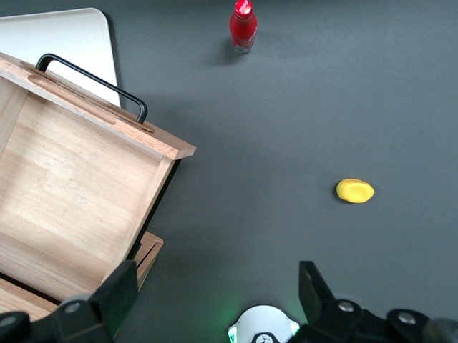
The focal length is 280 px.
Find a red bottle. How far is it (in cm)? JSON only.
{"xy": [243, 28], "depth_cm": 49.0}
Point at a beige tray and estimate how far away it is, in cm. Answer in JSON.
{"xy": [64, 42], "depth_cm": 63.4}
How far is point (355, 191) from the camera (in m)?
0.617
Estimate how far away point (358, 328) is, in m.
0.086
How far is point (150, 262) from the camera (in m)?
0.599
